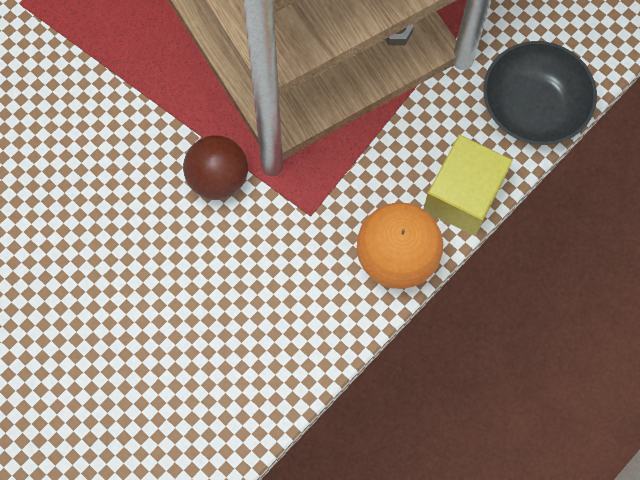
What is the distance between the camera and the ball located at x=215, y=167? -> 40.1 inches
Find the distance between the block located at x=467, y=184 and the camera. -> 40.4 inches
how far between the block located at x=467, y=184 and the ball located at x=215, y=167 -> 8.5 inches
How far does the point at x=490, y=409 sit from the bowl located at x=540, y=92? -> 30.5 inches
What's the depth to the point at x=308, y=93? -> 42.6 inches
